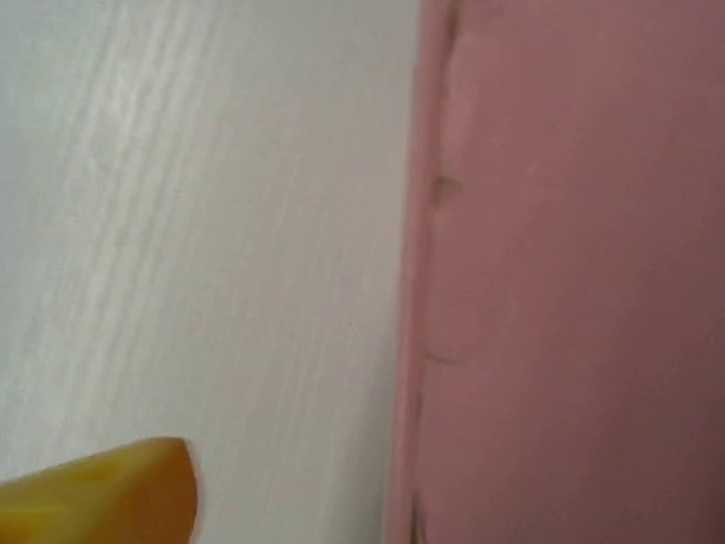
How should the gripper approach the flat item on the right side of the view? Move in slowly and close gently on its raised edge so that it isn't scraped or pushed away.
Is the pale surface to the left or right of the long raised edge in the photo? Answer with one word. Left
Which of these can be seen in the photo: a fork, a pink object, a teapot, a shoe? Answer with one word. Pink
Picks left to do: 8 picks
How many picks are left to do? There are 8 picks left to do.
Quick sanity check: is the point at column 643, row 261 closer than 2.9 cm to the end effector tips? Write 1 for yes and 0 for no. 0
